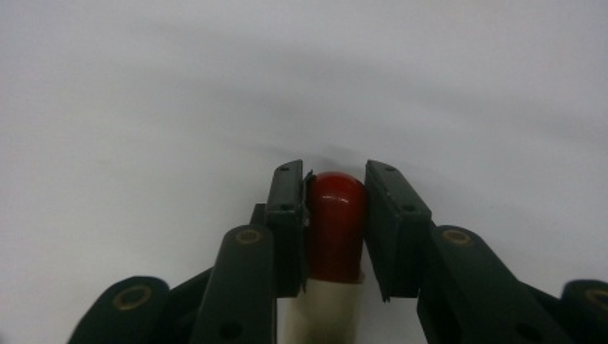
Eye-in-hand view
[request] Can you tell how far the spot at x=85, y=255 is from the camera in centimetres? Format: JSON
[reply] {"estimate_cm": 11.5}
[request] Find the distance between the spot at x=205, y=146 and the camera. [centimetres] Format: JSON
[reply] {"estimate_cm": 12.7}
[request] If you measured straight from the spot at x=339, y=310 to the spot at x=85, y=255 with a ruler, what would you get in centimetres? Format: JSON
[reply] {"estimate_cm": 9.6}
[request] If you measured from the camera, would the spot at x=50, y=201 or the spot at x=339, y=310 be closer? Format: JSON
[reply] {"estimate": "spot at x=339, y=310"}
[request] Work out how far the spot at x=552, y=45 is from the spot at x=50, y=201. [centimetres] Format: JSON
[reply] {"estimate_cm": 23.0}
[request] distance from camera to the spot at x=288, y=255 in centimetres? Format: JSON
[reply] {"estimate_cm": 7.8}
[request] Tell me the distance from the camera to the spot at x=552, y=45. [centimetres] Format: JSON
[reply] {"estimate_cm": 14.7}
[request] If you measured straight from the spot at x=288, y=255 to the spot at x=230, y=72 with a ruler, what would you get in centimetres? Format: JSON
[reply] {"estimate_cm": 9.1}
